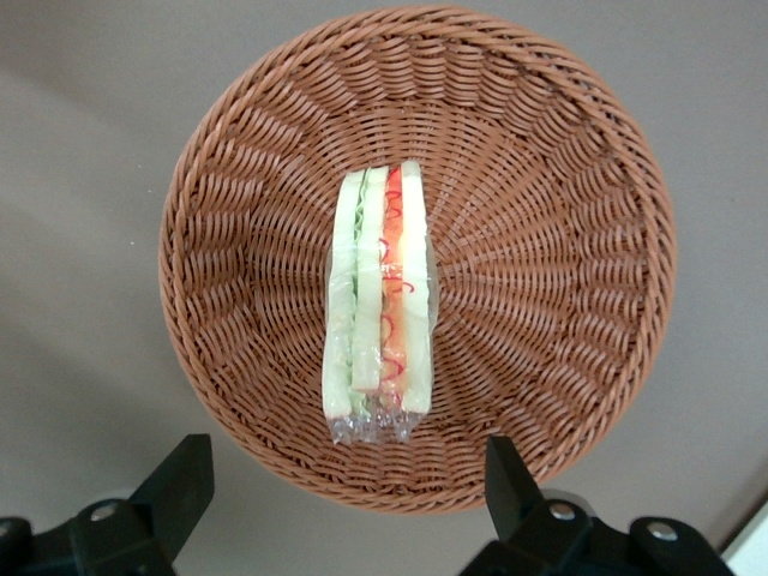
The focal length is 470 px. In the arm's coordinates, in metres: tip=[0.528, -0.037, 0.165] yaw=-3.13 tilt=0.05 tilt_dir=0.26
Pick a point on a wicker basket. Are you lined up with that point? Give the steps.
Wicker basket: pixel (547, 203)
Spot straight below the gripper: (363, 399)
Error right in the image ≈ 0.107 m
Error up in the image ≈ 0.085 m
Image right, in the arm's axes = (cos(yaw), sin(yaw)) = (cos(-3.13), sin(-3.13)) = (-1.000, -0.012)
Image up, in the arm's axes = (-sin(yaw), cos(yaw)) = (0.012, -1.000)
Move = error right * image right + error up * image up = 0.107 * (-1.000, -0.012) + 0.085 * (0.012, -1.000) = (-0.106, -0.086) m
Goal = tip + move = (0.528, -0.037) + (-0.106, -0.086) = (0.422, -0.123) m
Distance to move = sqrt((-0.106)^2 + (-0.086)^2) = 0.136 m
Lined up (within 0.02 m)? 0.136 >= 0.02, so no
